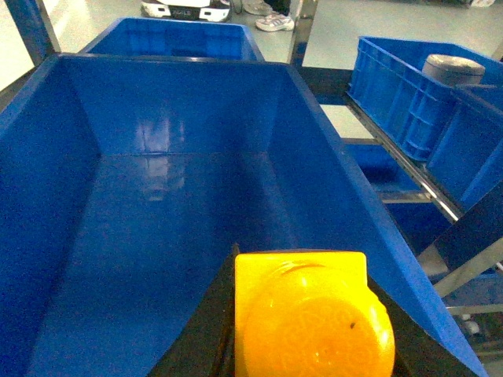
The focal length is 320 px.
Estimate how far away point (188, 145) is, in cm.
58.3
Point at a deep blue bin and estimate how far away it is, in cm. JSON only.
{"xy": [156, 196], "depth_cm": 50.4}
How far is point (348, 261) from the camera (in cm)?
7.4
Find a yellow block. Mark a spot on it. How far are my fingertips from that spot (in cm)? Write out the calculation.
Where the fingertips would meet: at (287, 269), depth ≈ 10.0 cm
Yellow block: at (311, 323), depth ≈ 6.1 cm
Ahead = object depth - fingertip depth = 6.1 - 10.0 = -3.9 cm
Right of the fingertips ≈ 0.1 cm
Down from the fingertips ≈ 0.1 cm
Distance = sqrt(ahead^2 + right^2 + down^2) = sqrt((-3.9)^2 + 0.1^2 + 0.1^2) = 3.9 cm
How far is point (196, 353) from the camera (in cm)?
6.0
